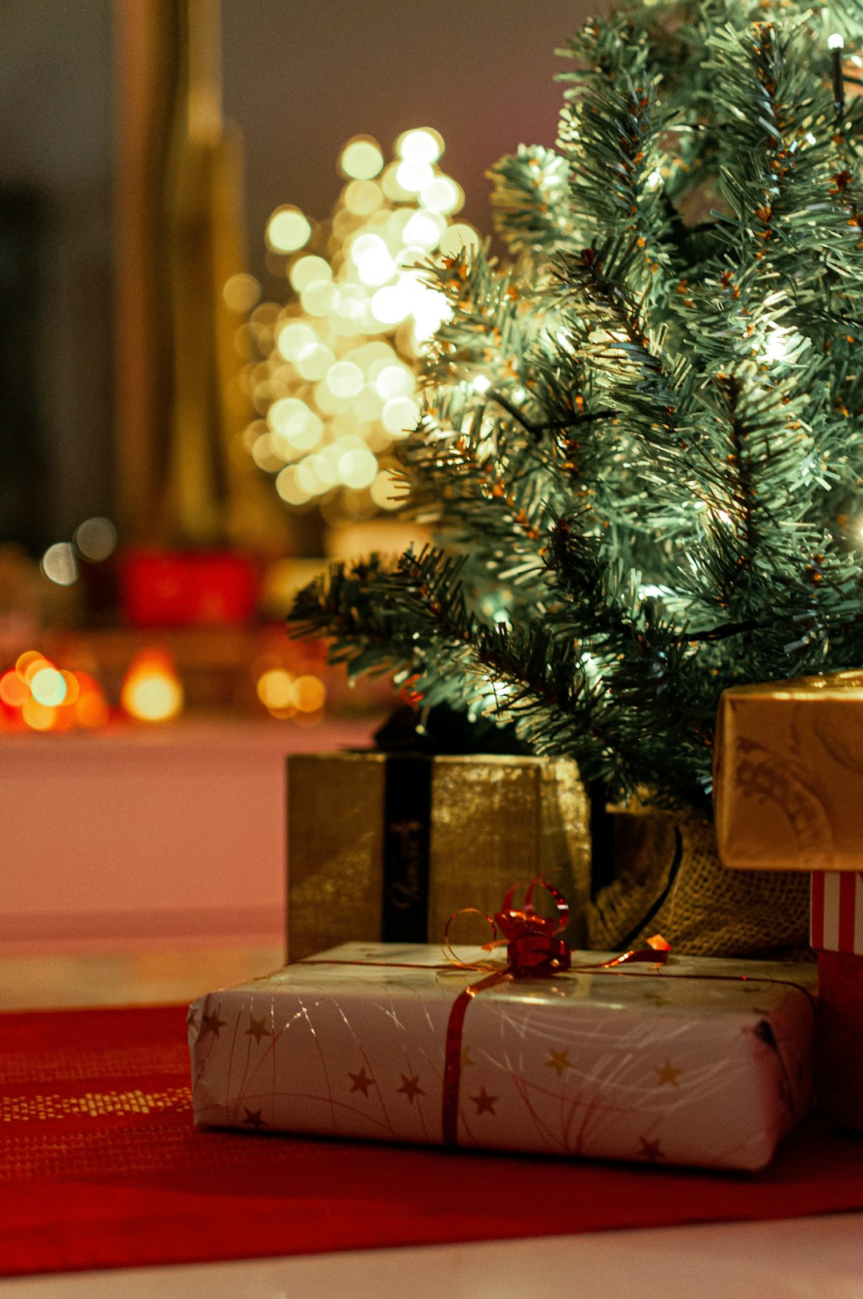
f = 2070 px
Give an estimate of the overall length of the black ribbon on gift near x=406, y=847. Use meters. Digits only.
0.100
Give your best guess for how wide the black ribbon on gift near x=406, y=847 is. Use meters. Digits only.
0.023
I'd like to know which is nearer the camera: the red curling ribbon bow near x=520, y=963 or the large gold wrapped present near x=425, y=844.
red curling ribbon bow
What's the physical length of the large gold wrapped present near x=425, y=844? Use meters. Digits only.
0.161
